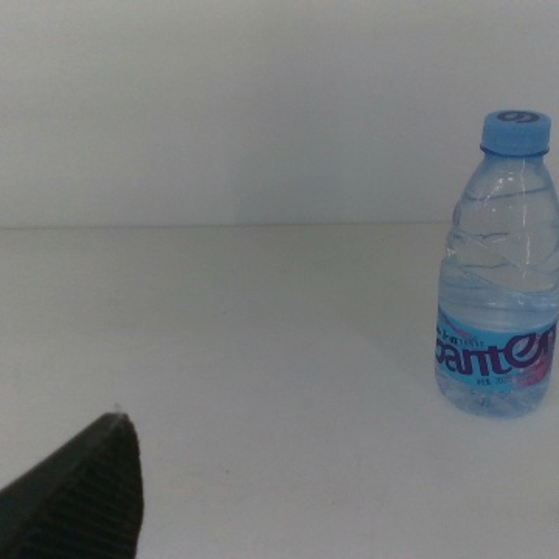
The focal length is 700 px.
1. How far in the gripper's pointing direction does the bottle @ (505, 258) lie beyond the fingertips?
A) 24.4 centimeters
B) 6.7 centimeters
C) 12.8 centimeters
A
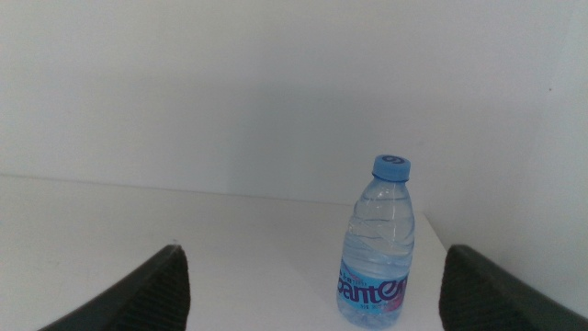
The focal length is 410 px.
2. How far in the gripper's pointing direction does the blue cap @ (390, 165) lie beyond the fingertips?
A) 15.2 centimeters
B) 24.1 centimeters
B
